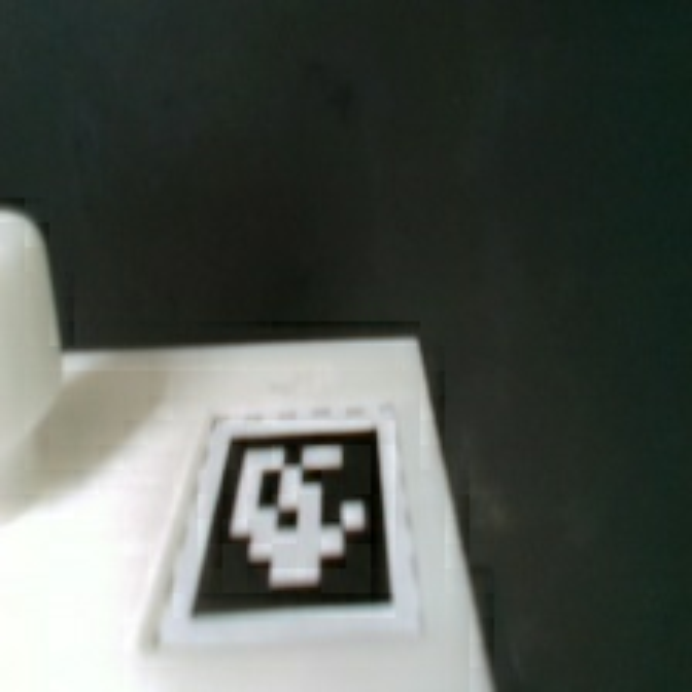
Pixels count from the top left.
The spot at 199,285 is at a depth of 134 mm.
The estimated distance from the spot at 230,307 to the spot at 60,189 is 46 mm.
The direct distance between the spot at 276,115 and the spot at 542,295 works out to 78 mm.
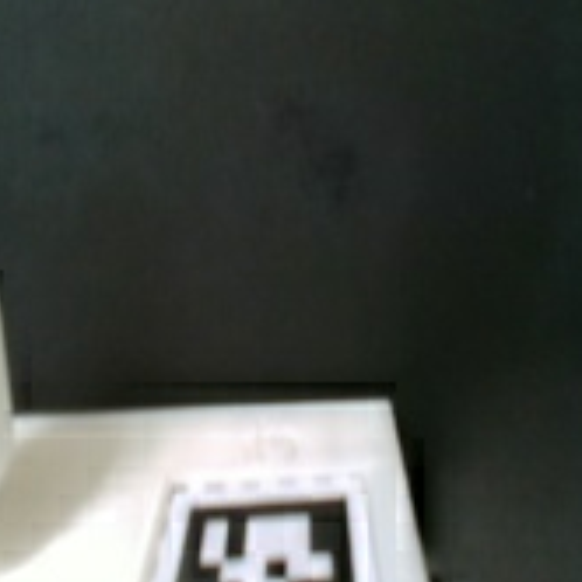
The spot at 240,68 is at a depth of 84 mm.
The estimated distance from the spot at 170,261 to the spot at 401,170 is 37 mm.
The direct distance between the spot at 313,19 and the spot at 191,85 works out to 19 mm.
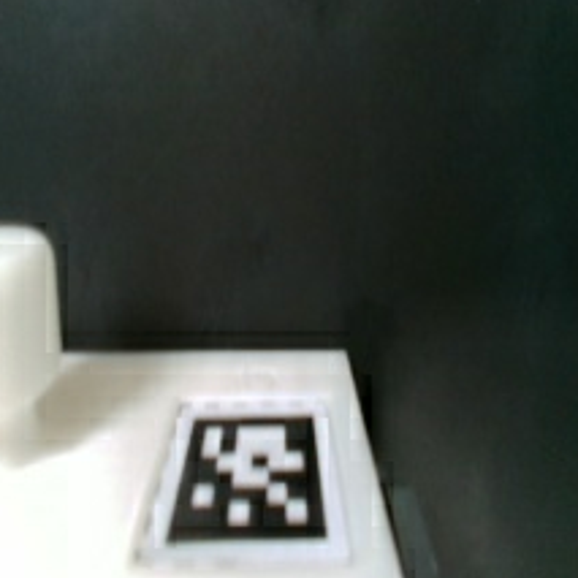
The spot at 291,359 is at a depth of 88 mm.
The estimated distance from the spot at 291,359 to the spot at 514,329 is 46 mm.
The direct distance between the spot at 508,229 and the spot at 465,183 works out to 11 mm.
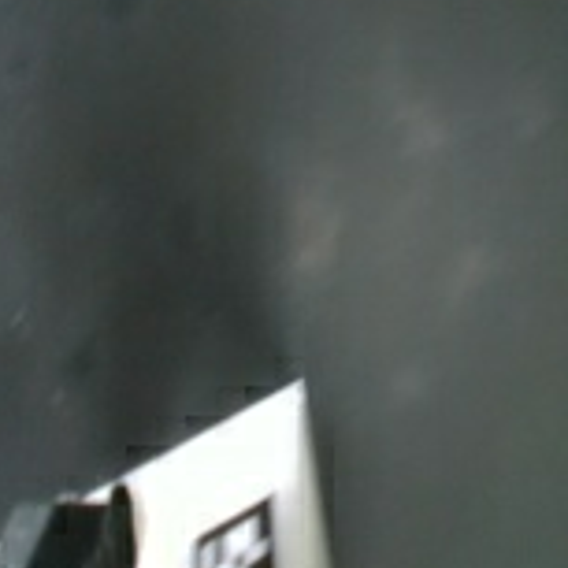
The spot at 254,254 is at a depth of 150 mm.
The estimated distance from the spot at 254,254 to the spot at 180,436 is 37 mm.
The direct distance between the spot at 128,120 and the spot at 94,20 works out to 14 mm.
